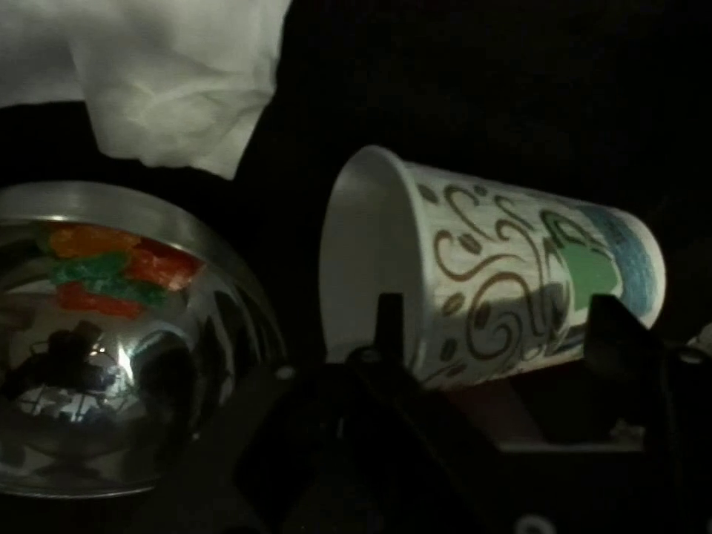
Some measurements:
Is a shiny metal bowl visible? Yes or no?
yes
